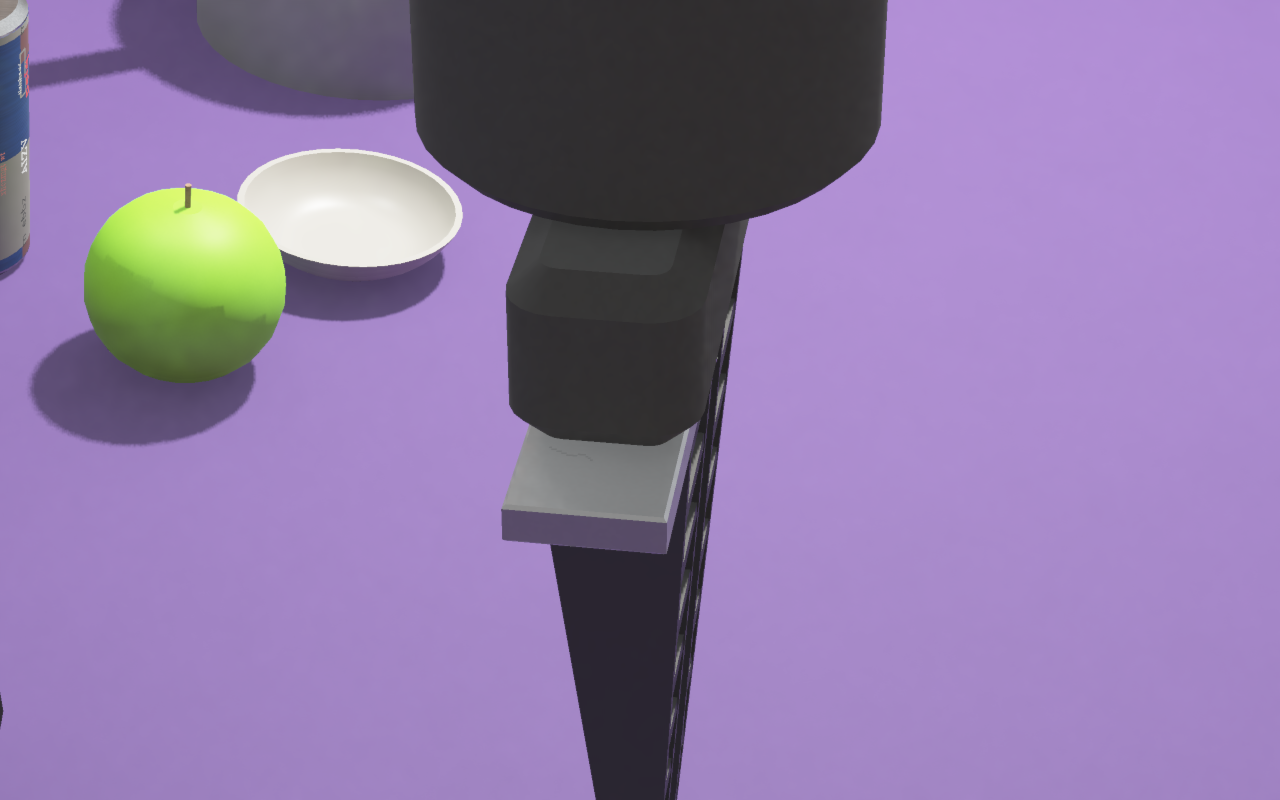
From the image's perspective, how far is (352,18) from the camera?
1280 millimetres

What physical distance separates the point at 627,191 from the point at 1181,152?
105.9cm

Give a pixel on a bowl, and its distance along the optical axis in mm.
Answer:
(352, 212), 1213 mm

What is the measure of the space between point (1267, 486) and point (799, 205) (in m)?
0.273

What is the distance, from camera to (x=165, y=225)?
41.52 inches

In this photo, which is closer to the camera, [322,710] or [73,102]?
[322,710]

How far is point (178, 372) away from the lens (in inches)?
42.03

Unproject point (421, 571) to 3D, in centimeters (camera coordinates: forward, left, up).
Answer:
(101.5, 8.4, -6.6)

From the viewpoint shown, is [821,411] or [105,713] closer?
[105,713]

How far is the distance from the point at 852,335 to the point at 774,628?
21.5cm

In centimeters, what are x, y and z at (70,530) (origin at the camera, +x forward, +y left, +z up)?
(100.8, 21.7, -5.0)

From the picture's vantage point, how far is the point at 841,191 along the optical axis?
4.243ft

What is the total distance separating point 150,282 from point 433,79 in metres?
0.701

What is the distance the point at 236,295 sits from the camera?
1.055 m

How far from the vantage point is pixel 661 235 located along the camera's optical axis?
36.0 cm

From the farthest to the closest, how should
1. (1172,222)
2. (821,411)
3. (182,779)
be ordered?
(1172,222) → (821,411) → (182,779)

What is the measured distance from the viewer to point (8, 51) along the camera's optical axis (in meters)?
1.081

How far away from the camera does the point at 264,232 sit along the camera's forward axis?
3.540 feet
